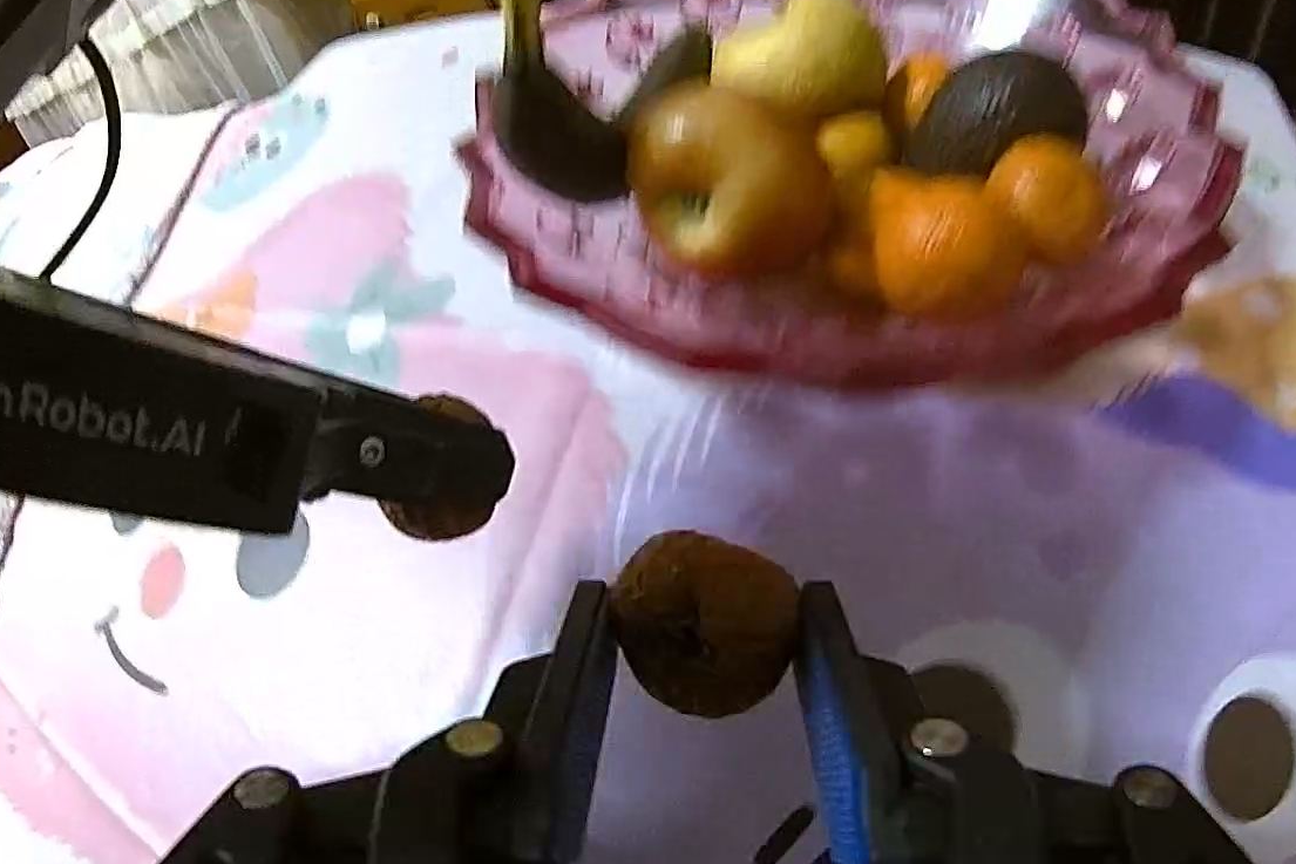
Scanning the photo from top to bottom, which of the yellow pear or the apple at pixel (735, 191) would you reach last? the apple
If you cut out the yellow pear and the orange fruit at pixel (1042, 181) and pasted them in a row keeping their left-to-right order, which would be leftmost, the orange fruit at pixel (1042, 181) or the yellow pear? the yellow pear
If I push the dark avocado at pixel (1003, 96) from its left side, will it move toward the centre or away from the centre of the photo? away from the centre
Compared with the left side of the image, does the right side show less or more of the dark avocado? more
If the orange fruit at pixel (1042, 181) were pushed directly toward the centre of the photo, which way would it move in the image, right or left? left
